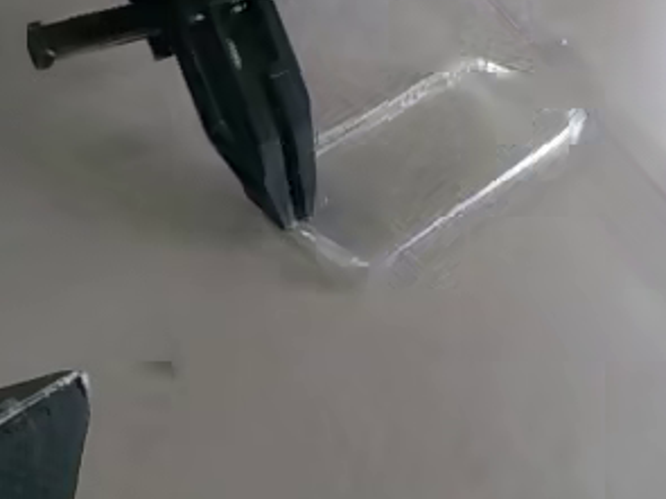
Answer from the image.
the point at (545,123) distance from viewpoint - 38.5 centimeters.
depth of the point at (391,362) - 28.3 centimeters.
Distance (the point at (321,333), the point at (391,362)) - 2.4 centimeters.
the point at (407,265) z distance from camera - 31.3 centimeters.
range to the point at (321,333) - 28.5 centimeters.
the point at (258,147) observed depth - 29.3 centimeters.
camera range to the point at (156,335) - 27.1 centimeters.
